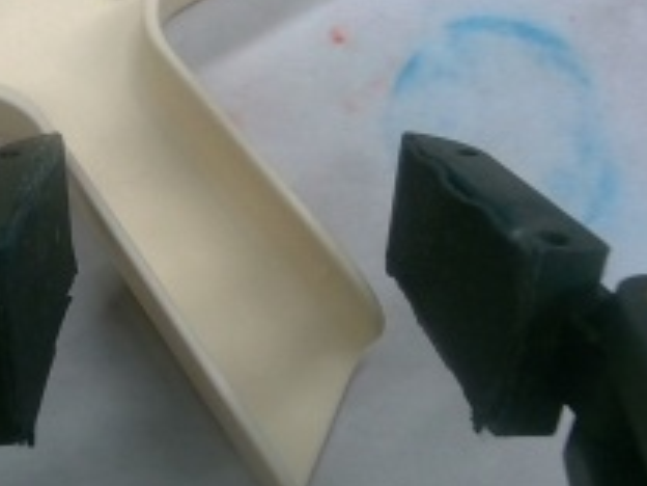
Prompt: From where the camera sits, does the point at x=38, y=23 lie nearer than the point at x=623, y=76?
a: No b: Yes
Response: b

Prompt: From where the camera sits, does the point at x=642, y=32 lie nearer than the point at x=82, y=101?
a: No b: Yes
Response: a

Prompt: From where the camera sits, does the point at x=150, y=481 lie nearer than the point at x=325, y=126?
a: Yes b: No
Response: a

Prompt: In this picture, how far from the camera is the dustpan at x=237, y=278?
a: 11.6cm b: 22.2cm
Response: a

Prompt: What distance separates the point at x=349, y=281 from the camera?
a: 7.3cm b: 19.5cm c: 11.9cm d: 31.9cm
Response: c

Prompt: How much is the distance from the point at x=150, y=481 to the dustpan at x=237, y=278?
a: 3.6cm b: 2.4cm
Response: a

